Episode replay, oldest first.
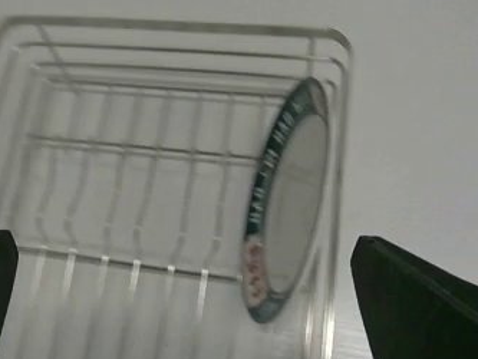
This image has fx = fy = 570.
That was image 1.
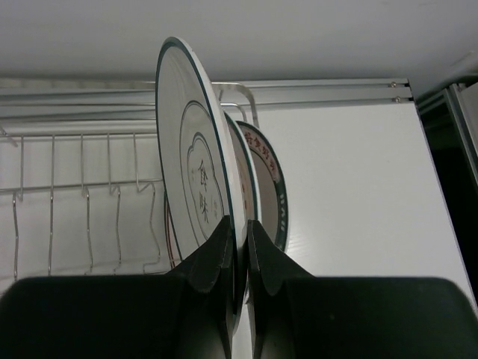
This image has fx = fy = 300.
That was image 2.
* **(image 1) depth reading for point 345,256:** 49.5 cm
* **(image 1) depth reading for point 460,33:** 54.6 cm
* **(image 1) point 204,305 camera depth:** 49.3 cm
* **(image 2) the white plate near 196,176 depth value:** 19.0 cm
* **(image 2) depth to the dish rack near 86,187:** 35.8 cm
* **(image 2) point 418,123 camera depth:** 53.0 cm
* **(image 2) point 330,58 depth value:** 46.5 cm
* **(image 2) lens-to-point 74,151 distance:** 36.5 cm
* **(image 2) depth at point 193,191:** 20.0 cm
